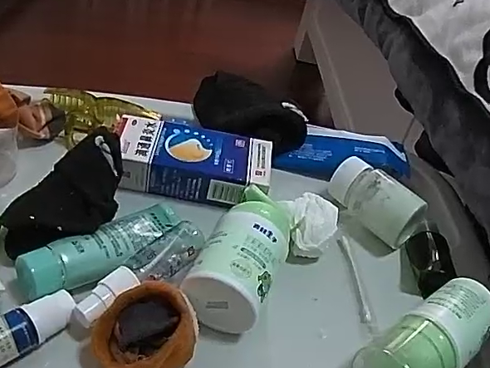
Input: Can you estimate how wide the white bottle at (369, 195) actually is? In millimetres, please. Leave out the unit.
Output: 39
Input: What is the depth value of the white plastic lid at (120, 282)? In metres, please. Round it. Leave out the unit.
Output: 0.28
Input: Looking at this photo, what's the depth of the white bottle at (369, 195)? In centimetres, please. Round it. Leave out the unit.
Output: 35
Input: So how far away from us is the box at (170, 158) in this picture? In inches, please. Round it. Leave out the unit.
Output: 14
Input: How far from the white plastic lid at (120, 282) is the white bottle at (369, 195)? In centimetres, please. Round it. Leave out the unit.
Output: 19
